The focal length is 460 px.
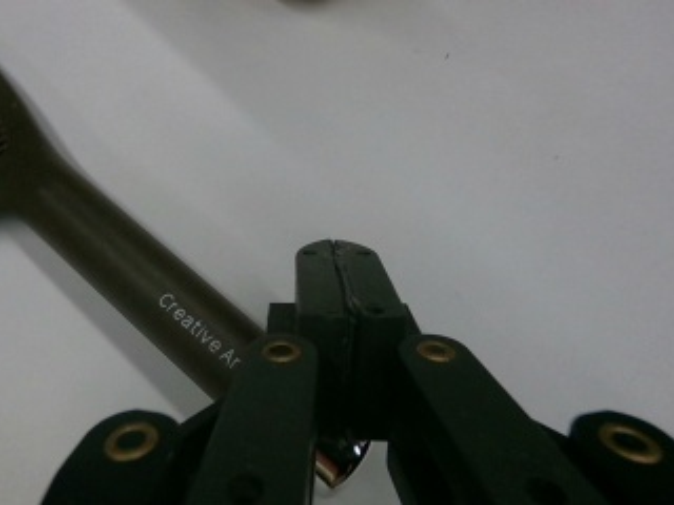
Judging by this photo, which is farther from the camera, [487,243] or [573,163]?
[573,163]

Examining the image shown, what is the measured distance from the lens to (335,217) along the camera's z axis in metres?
0.138

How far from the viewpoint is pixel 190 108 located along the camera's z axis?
0.145 metres

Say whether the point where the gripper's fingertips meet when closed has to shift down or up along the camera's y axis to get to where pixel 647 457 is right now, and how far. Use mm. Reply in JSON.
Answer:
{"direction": "down", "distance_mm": 17}

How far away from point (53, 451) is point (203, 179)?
0.080 m

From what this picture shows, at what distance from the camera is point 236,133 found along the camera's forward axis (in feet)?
0.474

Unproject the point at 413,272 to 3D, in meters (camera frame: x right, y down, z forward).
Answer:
(0.022, 0.006, 0.135)

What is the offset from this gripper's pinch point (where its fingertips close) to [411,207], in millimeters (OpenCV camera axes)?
(25, -20, 33)

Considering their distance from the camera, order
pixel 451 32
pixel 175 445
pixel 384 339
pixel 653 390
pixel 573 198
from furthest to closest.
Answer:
pixel 451 32, pixel 573 198, pixel 653 390, pixel 384 339, pixel 175 445

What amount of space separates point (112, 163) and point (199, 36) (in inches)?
2.44

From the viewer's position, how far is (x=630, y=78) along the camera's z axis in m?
0.198

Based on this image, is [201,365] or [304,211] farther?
[304,211]

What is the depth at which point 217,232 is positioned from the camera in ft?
0.418

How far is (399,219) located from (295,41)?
8.2 centimetres

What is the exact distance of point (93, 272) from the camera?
0.106 m

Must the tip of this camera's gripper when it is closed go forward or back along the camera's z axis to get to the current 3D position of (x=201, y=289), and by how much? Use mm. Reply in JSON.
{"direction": "back", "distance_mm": 25}

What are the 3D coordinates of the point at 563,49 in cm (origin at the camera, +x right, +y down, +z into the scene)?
(9.3, -8.4, 19.8)

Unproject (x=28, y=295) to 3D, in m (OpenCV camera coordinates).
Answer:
(-0.078, 0.011, 0.108)

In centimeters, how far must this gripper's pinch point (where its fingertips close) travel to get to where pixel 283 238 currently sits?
2.5

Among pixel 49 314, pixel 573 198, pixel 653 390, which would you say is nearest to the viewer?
pixel 49 314

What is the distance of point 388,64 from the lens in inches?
6.83

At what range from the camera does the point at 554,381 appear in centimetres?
12.9

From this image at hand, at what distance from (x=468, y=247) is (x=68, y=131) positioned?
12.7 centimetres

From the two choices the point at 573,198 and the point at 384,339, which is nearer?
the point at 384,339

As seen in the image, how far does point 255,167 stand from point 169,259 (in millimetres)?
56

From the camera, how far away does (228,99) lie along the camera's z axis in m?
0.150

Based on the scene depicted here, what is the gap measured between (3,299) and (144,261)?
4.8 cm
